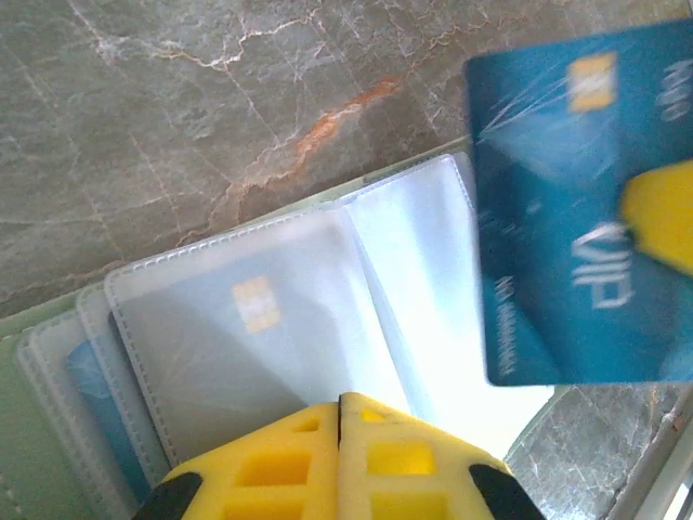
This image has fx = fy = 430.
i need the depth for the light-blue card located at column 92, row 391
Report lengths in meters. -> 0.080
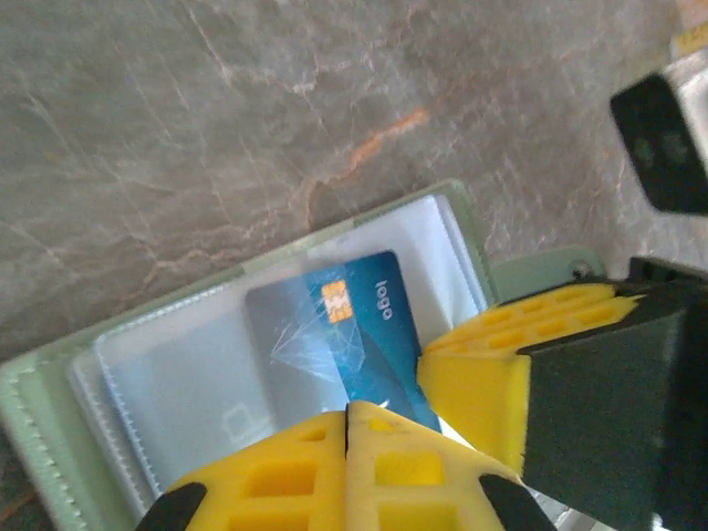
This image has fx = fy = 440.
i need the depth for the spot at column 290, row 86
Report lengths in meters. -> 0.143
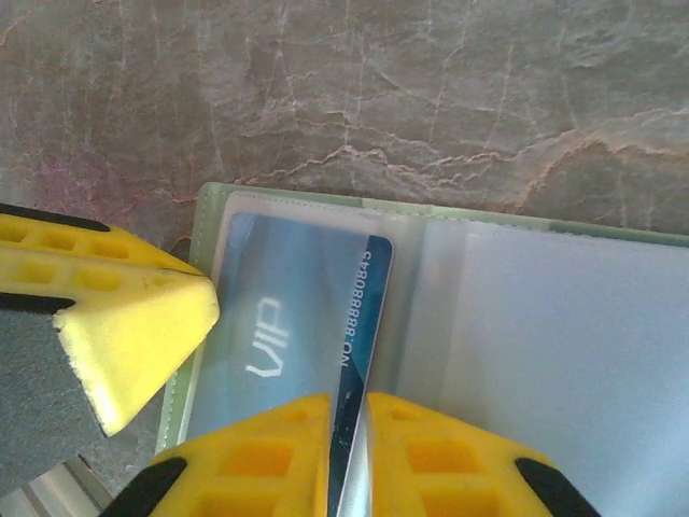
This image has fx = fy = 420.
i need the depth for the blue credit card located at column 291, row 312
Report lengths in meters. -> 0.114
